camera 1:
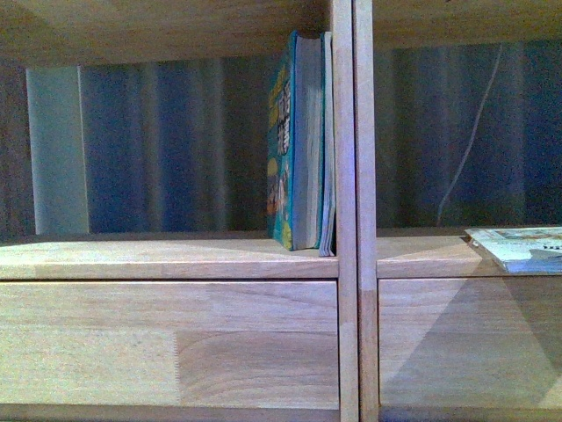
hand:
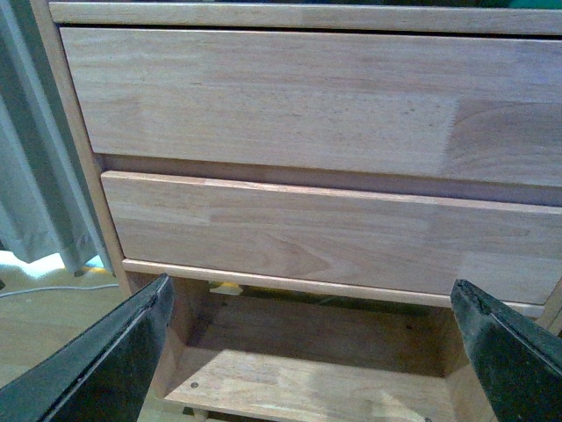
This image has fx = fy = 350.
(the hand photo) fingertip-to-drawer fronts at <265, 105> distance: 27cm
